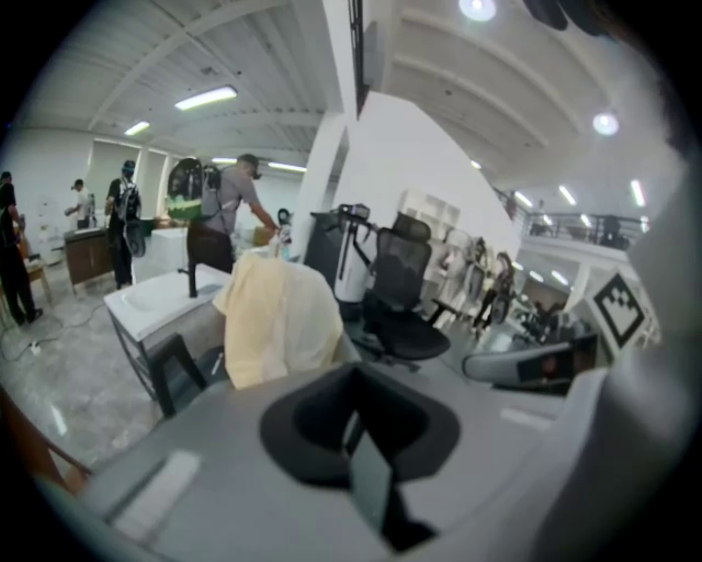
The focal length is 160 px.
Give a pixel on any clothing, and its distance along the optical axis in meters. (280, 318), 0.48 m
